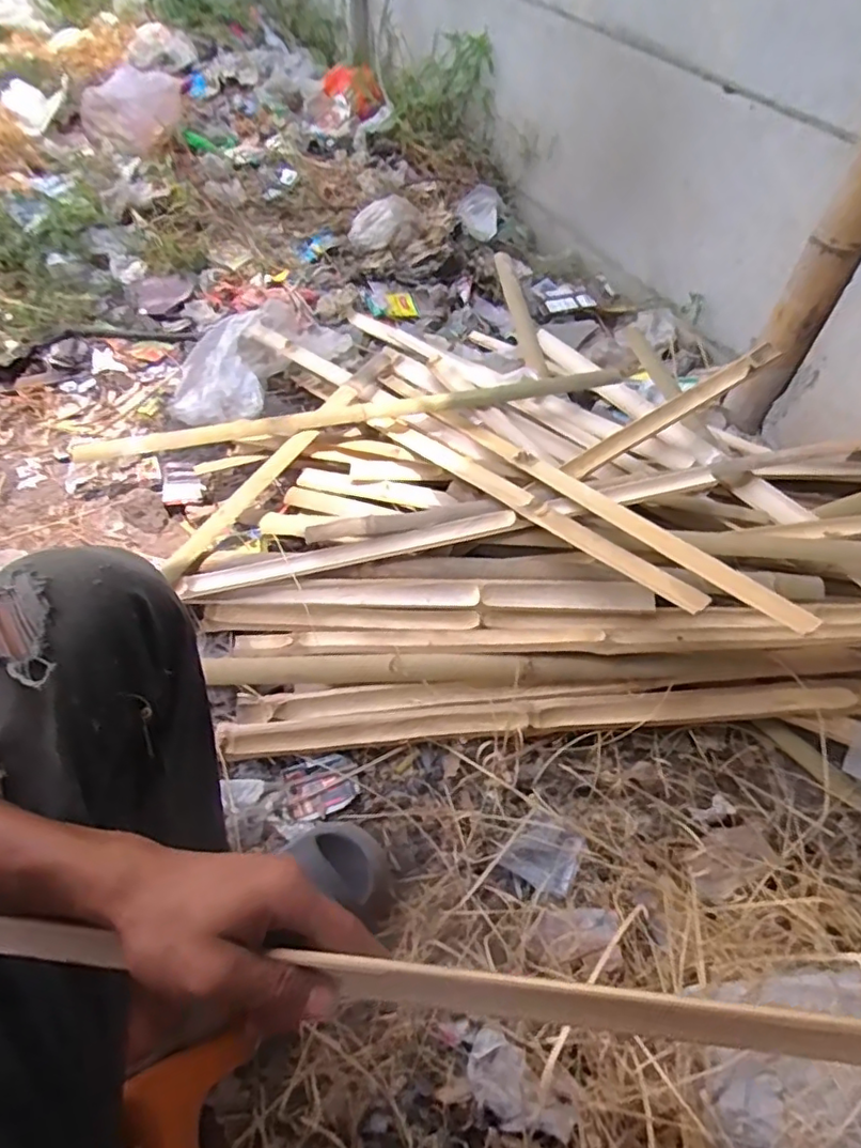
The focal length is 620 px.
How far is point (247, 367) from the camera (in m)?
1.148
